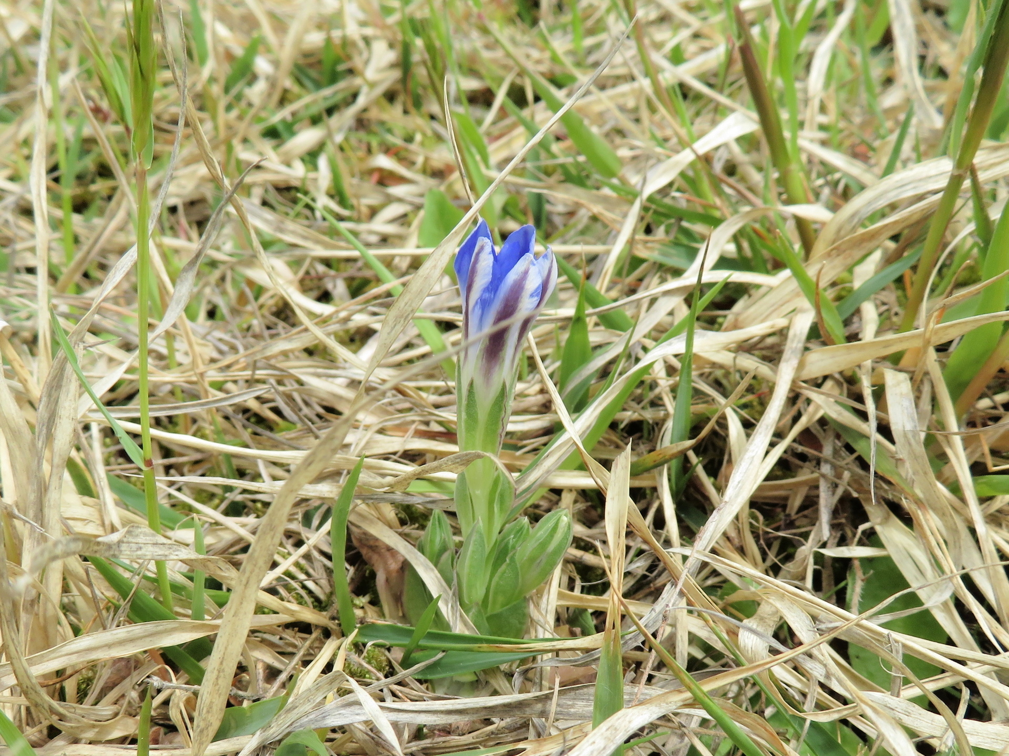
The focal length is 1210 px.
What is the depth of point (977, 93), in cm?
13.3
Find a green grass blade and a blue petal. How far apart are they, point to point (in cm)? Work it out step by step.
Green grass blade: pixel (341, 549), depth ≈ 12.3 cm
Blue petal: pixel (468, 252), depth ≈ 11.3 cm
Difference in the image plane ≈ 3.2 cm
Depth difference = 12.3 − 11.3 = 1.0 cm
Distance = √(difference in the image plane² + depth difference²) = √(3.2² + 1.0²) = 3.4 cm
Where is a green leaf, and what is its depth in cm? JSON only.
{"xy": [436, 638], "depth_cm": 12.4}
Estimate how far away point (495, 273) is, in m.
0.11
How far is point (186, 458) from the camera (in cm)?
15.4
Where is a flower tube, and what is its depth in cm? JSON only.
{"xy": [494, 359], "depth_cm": 11.7}
